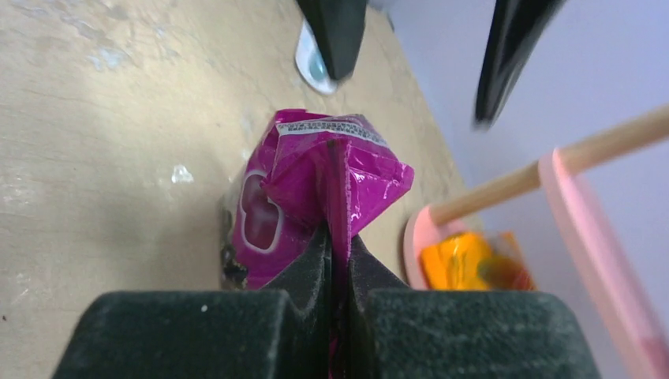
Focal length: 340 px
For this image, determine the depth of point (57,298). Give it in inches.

Depth: 7.6 in.

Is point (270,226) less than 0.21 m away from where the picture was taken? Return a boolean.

True

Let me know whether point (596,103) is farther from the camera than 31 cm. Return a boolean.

True

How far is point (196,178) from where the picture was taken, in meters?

It's 0.281 m away.

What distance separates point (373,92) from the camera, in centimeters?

Depth: 54.9 cm.

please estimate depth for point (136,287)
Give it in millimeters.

The camera is 223 mm from point (136,287).

